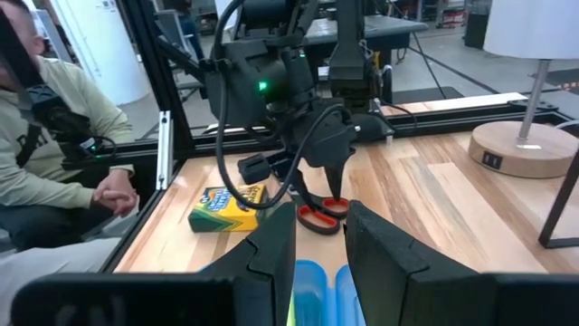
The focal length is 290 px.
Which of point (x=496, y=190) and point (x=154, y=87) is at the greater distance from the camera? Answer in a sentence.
I'd go with point (x=154, y=87).
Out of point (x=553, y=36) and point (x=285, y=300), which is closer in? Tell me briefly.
point (x=285, y=300)
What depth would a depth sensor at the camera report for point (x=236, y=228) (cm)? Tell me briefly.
Depth: 40.7 cm.
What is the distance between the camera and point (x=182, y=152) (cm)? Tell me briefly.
61.5 cm, roughly.
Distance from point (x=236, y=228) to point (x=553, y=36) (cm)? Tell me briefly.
~45.5 cm
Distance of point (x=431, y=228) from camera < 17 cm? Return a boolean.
false
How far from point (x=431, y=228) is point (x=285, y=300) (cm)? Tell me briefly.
Straight line: 34.7 cm.
